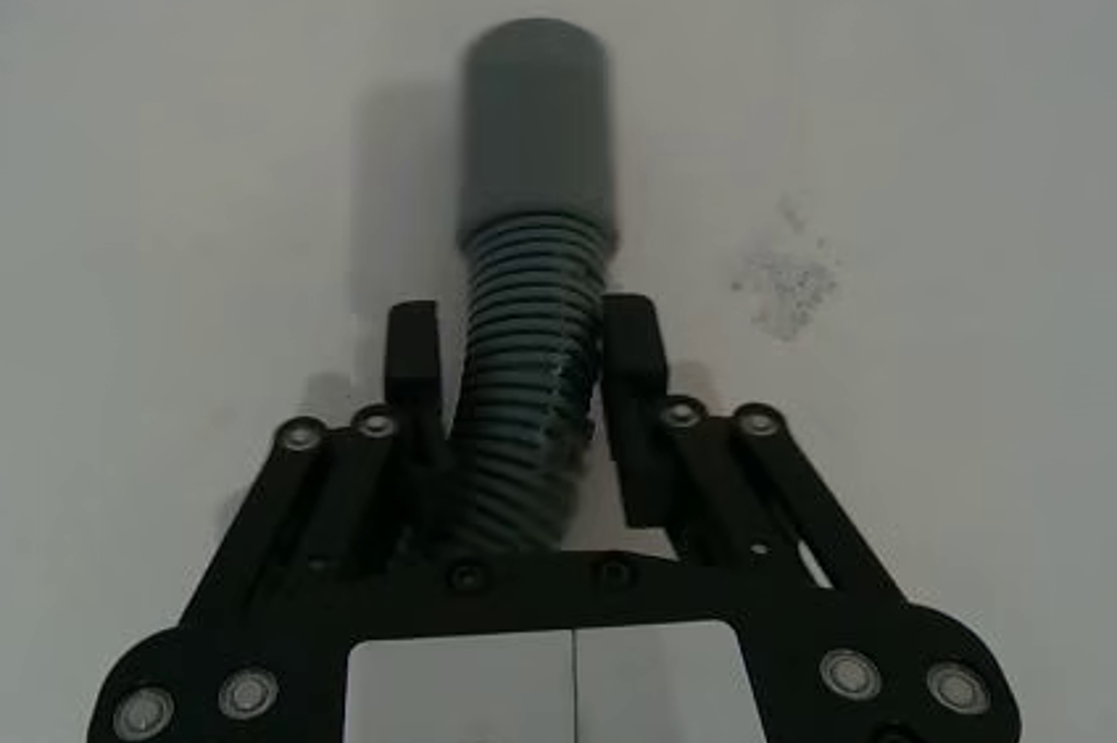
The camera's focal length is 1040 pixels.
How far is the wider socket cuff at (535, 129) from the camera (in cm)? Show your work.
True size ≈ 2.6 cm
Opposite edges: (462, 129), (612, 129)
Size in pixels = 612 − 462 = 150 px
Distance = focal length × true size / size in pixels = 1040 × 2.6 / 150 = 18.0 cm
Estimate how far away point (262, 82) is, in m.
0.19
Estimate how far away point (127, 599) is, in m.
0.16
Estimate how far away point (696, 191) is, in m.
0.19
